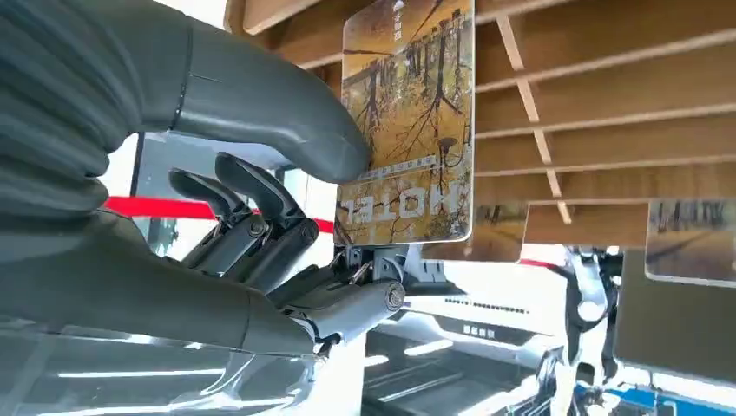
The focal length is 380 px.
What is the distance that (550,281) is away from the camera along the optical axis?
705.2cm

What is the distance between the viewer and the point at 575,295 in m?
1.760

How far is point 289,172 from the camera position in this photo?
3866mm

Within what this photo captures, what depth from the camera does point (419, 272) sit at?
4.802ft

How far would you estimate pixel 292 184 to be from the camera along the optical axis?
3786 millimetres
